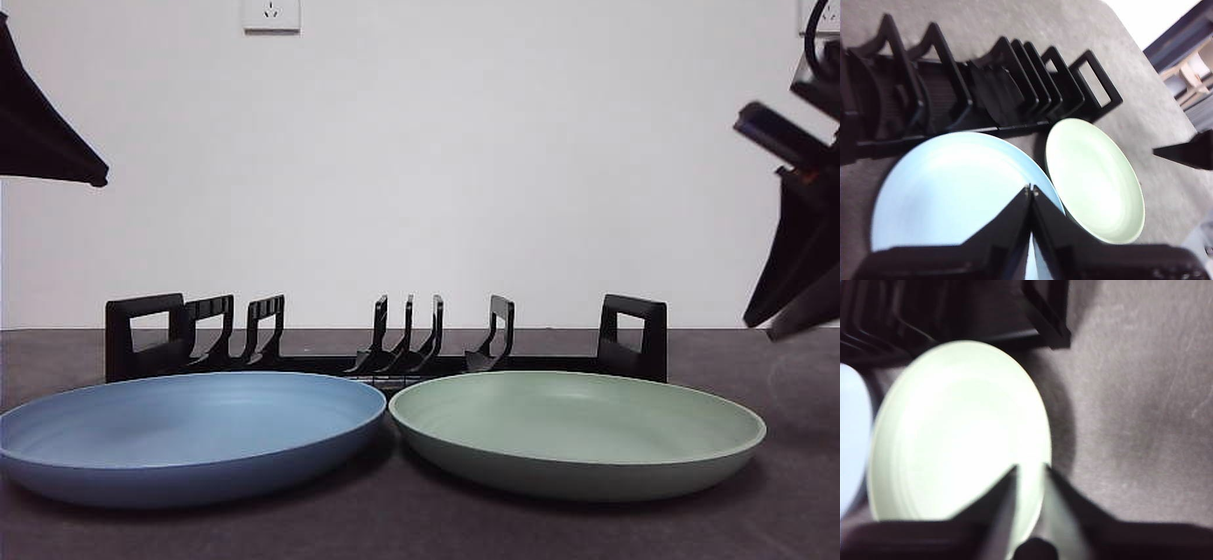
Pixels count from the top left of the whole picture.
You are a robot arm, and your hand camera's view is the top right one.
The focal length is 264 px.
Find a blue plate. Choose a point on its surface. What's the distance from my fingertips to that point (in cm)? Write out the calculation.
Where the fingertips would meet: at (1030, 193), depth: about 13.3 cm
Blue plate: at (951, 187), depth: about 28.2 cm
Ahead = object depth - fingertip depth = 28.2 - 13.3 = 14.9 cm
Right of the fingertips: about -8.5 cm
Down from the fingertips: about 2.3 cm
Distance = sqrt(ahead^2 + right^2 + down^2) = sqrt(14.9^2 + (-8.5)^2 + 2.3^2) = 17.3 cm
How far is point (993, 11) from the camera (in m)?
0.506
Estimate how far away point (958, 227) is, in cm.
26.5
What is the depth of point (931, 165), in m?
0.275
